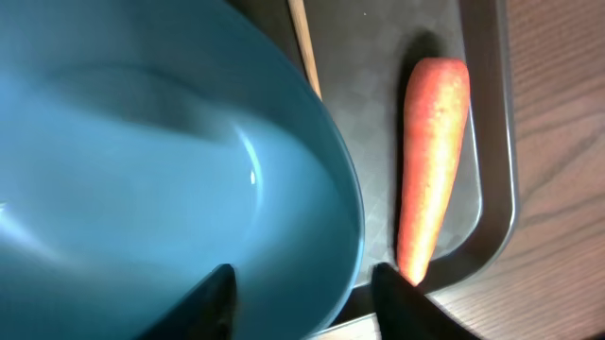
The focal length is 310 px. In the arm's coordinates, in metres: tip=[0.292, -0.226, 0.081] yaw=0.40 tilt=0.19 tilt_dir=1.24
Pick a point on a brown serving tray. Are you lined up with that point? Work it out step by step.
Brown serving tray: pixel (374, 36)
Where the gripper would land: (285, 195)
Error right in the picture ≈ 0.046 m
Error up in the picture ≈ 0.079 m
Picture right, in the arm's axes = (cos(yaw), sin(yaw)) = (cos(0.40), sin(0.40)) = (0.921, 0.389)
Picture up, in the arm's axes = (-sin(yaw), cos(yaw)) = (-0.389, 0.921)
Move = error right × picture right + error up × picture up = 0.046 × (0.921, 0.389) + 0.079 × (-0.389, 0.921) = (0.012, 0.091) m
Target = tip + move = (0.292, -0.226) + (0.012, 0.091) = (0.304, -0.135) m
Distance to move = √(0.012² + 0.091²) = 0.092 m
Lined up (within 0.02 m)? 0.092 ≥ 0.02, so no
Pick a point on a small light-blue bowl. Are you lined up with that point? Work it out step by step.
Small light-blue bowl: pixel (177, 173)
Where the gripper would land: (285, 195)
Error right in the picture ≈ -0.055 m
Error up in the picture ≈ 0.010 m
Picture right, in the arm's axes = (cos(yaw), sin(yaw)) = (cos(0.40), sin(0.40)) = (0.921, 0.389)
Picture up, in the arm's axes = (-sin(yaw), cos(yaw)) = (-0.389, 0.921)
Move = error right × picture right + error up × picture up = -0.055 × (0.921, 0.389) + 0.010 × (-0.389, 0.921) = (-0.055, -0.012) m
Target = tip + move = (0.292, -0.226) + (-0.055, -0.012) = (0.237, -0.238) m
Distance to move = √((-0.055)² + (-0.012)²) = 0.056 m
Lined up (within 0.02 m)? 0.056 ≥ 0.02, so no
